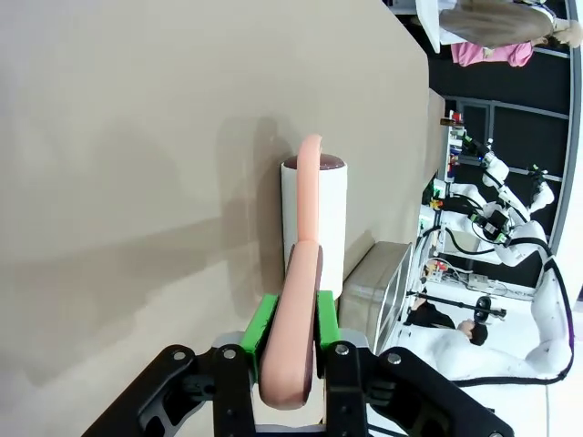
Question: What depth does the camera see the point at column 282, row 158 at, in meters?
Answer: 0.23

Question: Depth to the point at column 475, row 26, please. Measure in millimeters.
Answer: 1266

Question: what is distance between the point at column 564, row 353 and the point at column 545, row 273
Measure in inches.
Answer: 11

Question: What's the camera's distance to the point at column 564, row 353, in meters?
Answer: 0.64

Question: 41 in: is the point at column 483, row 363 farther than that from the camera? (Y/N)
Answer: N

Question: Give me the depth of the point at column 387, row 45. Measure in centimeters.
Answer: 42

